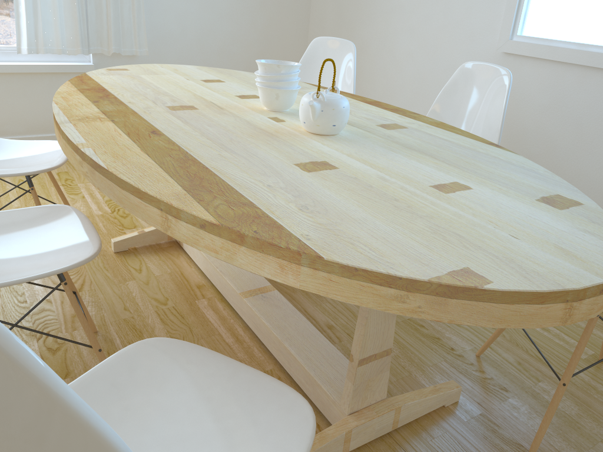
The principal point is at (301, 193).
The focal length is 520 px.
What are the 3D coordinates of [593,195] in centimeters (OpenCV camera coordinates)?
(139, 1, 248)

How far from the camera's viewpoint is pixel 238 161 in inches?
47.5

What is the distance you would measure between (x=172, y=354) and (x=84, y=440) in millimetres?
567

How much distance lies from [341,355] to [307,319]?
0.34m

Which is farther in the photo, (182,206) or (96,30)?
(96,30)

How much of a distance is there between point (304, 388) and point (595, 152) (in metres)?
1.82

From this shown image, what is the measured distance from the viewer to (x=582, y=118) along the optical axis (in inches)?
97.5

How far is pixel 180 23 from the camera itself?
3694mm

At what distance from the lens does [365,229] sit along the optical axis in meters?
0.91

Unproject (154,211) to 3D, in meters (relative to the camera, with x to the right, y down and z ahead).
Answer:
(-0.28, 0.03, 0.99)

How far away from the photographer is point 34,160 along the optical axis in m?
1.89

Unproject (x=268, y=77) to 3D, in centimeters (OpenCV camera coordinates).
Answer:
(-10, -37, 167)

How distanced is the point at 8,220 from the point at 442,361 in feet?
4.56

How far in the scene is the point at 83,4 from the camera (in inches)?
127

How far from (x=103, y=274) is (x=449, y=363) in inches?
52.6

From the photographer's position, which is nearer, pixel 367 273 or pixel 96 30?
pixel 367 273

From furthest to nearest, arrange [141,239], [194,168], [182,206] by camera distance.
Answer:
[141,239], [194,168], [182,206]

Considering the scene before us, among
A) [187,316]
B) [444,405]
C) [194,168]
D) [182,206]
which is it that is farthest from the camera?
[187,316]

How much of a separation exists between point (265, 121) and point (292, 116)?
0.43ft

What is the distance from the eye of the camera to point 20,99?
3.32 metres

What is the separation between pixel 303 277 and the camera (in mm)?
826

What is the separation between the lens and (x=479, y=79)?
7.02 ft
